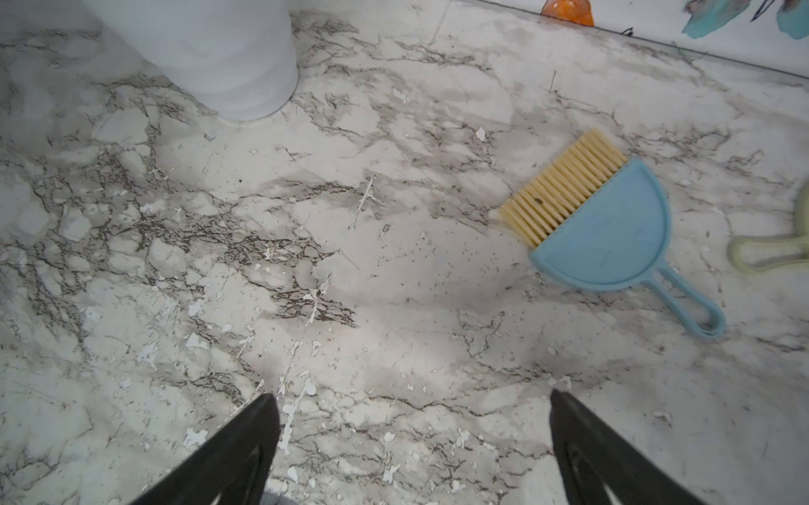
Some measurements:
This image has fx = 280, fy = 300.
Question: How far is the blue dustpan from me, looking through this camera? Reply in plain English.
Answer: Its depth is about 21.5 centimeters.

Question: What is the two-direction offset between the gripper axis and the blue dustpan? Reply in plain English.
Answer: Slide 15.5 centimeters to the right and 0.1 centimeters up.

